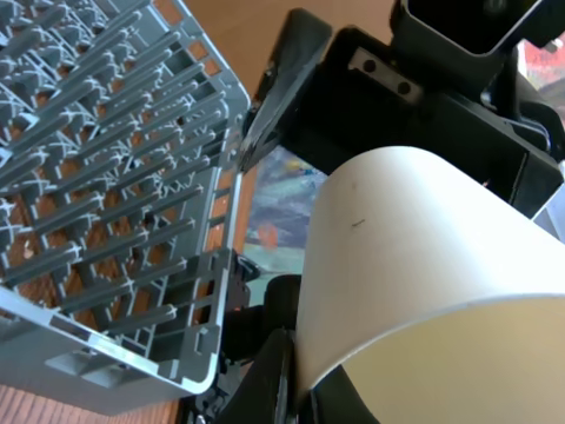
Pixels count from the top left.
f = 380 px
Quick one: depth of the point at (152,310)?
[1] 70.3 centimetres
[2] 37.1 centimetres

2

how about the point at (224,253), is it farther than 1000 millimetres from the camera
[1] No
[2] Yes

1

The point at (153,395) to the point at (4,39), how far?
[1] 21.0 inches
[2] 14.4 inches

2

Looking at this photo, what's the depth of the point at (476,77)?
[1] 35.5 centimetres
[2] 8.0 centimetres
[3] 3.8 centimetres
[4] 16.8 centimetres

4

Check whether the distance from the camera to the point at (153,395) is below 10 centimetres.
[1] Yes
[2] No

2

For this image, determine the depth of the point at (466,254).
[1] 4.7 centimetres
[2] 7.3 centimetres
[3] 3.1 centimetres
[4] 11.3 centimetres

2

